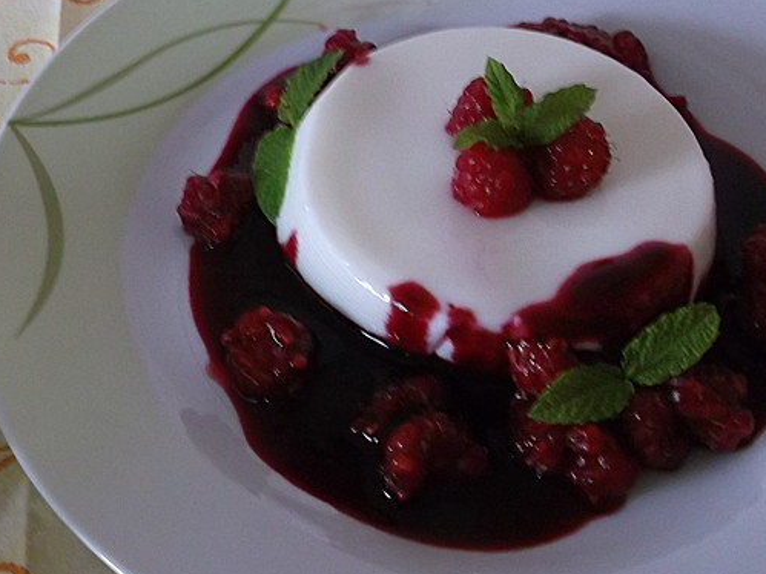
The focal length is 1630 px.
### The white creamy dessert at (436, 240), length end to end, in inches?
4.1 in

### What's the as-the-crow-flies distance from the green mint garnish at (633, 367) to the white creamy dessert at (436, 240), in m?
0.057 m

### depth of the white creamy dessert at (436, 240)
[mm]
394 mm

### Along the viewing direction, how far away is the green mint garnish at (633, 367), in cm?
36.6 cm

